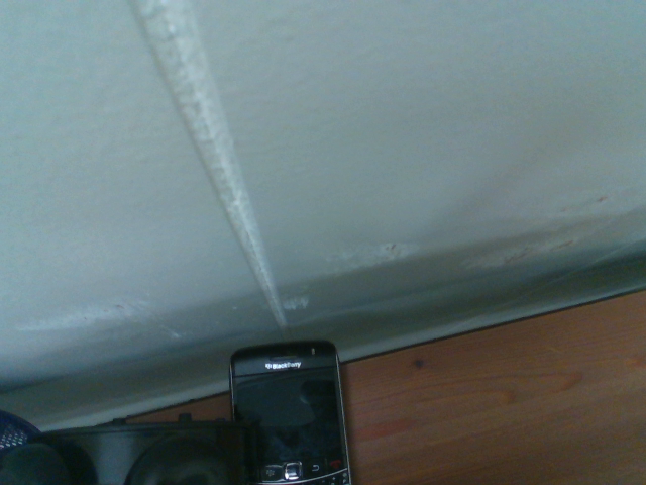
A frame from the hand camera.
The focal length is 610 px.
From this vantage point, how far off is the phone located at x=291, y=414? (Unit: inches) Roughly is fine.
12 in
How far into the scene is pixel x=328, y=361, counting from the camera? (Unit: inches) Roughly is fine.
12 in
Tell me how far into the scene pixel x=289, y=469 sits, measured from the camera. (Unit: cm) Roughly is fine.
29 cm
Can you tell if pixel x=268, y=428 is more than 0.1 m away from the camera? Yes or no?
yes
